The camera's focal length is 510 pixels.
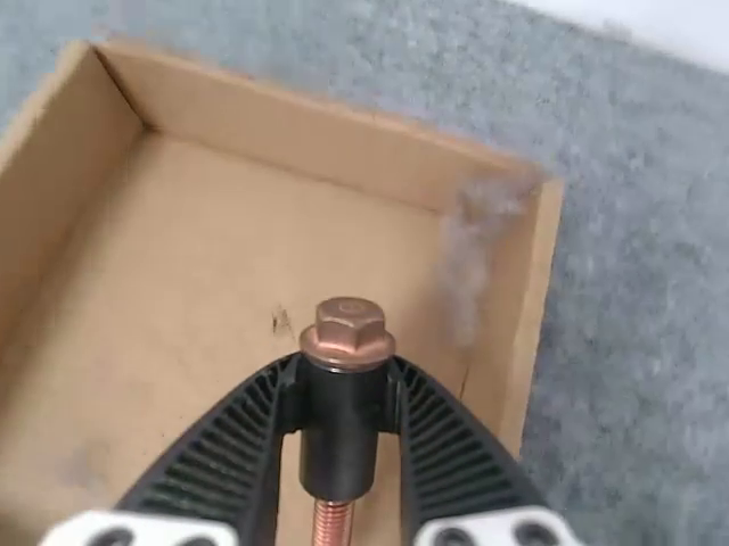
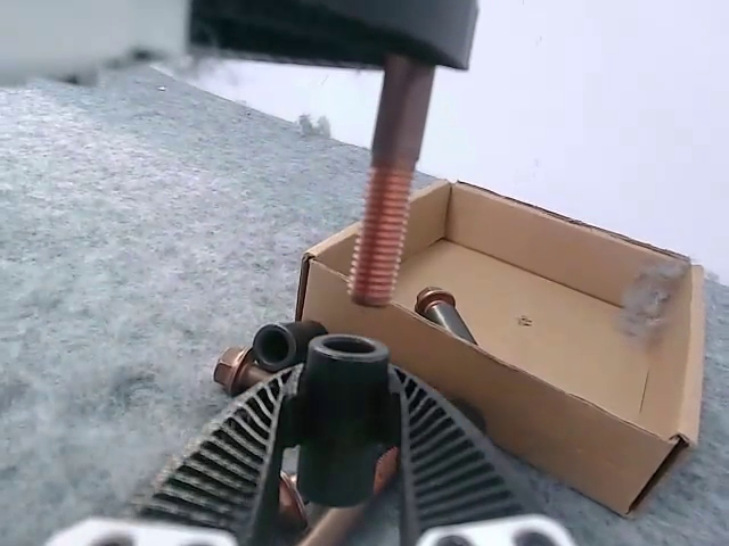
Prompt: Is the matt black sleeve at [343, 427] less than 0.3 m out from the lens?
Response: yes

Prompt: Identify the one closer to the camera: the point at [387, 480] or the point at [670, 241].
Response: the point at [387, 480]

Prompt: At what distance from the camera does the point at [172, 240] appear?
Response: approximately 0.286 m

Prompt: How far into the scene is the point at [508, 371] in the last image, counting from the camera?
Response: approximately 0.182 m

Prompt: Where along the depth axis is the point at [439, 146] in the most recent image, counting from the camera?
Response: approximately 0.455 m

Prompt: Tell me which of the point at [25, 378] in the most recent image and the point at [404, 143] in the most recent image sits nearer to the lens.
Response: the point at [404, 143] in the most recent image

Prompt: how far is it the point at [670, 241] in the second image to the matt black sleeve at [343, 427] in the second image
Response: approximately 0.357 m

